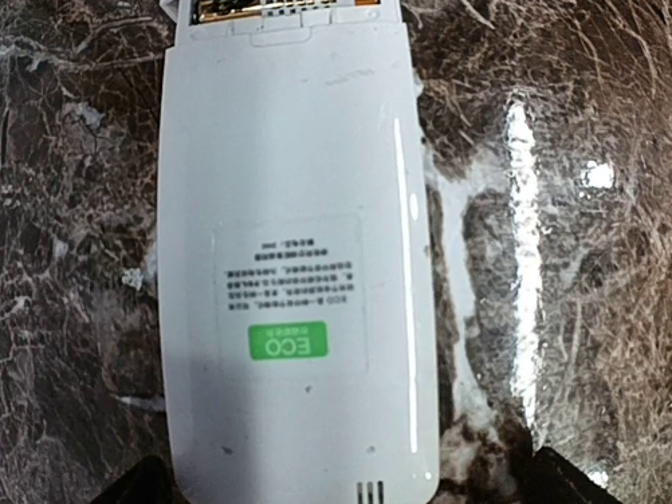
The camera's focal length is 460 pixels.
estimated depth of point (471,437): 0.098 m.
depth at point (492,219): 0.101 m.
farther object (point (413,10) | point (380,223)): Point (413,10).
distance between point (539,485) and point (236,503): 0.065 m.
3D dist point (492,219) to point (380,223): 0.032 m.
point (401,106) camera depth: 0.087 m.
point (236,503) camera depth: 0.082 m.
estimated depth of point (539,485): 0.086 m.
